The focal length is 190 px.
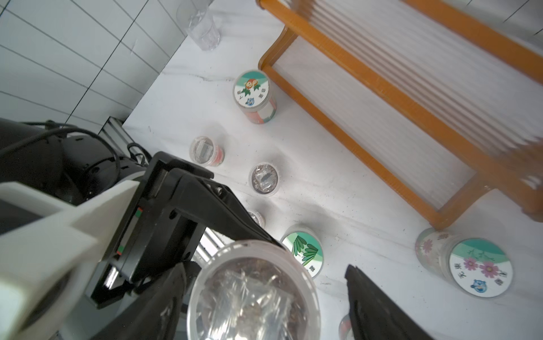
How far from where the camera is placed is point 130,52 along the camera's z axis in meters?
0.535

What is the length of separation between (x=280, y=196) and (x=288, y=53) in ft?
1.098

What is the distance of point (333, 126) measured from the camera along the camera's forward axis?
420 mm

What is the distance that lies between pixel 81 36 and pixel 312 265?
0.684 meters

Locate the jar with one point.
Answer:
(252, 297)

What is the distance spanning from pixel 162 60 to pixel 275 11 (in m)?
0.460

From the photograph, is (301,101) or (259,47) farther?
(259,47)

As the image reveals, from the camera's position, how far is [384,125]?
0.410 m

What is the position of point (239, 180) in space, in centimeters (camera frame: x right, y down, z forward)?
(-5.9, 2.4, 47.0)

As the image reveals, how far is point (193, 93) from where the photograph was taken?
532 millimetres

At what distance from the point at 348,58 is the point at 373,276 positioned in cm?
38.0

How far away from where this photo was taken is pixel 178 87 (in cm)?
54.7

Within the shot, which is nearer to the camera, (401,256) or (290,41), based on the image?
(401,256)

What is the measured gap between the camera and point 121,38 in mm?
500

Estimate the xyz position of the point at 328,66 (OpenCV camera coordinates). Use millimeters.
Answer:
(155, -230, 454)

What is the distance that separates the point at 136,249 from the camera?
4.61 inches

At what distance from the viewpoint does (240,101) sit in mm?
401

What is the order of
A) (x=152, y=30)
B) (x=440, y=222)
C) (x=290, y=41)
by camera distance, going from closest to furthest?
(x=440, y=222)
(x=290, y=41)
(x=152, y=30)
